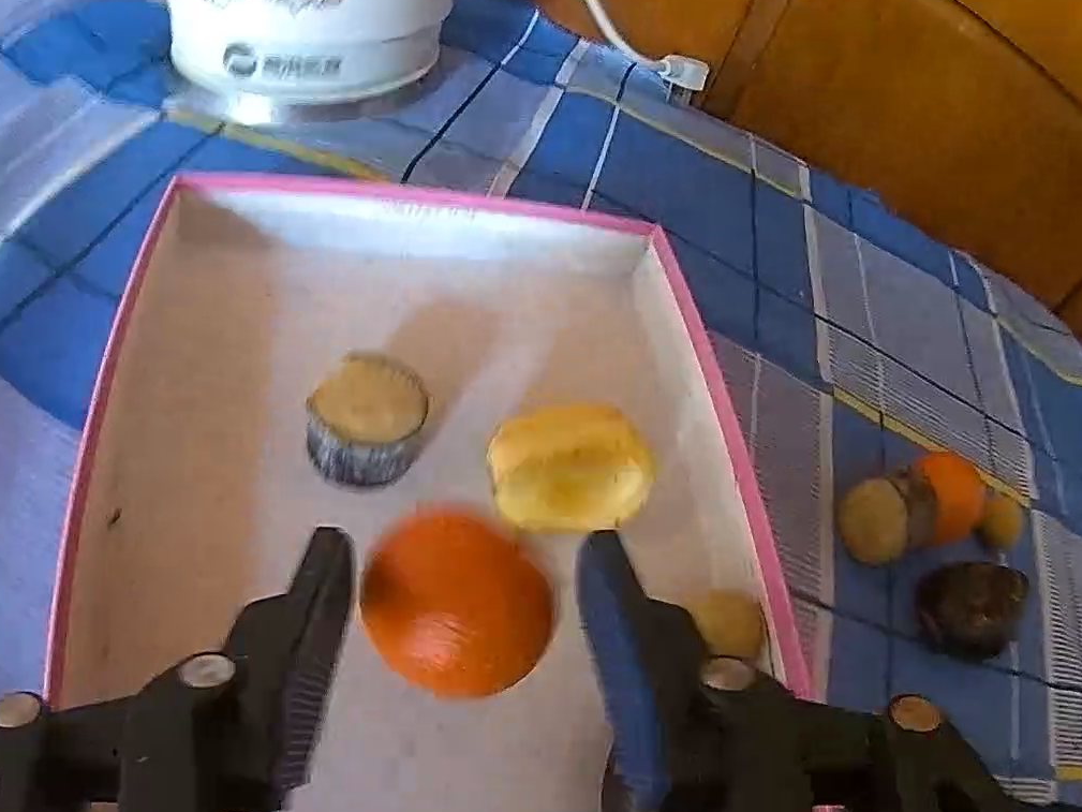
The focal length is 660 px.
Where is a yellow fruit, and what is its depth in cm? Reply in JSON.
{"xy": [571, 468], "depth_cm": 18.6}
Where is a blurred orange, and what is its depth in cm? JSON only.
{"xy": [458, 607], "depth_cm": 11.1}
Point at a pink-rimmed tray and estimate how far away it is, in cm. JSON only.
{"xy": [684, 316], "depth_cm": 22.8}
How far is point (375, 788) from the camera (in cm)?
14.2
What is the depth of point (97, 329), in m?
0.207
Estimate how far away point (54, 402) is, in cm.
18.6
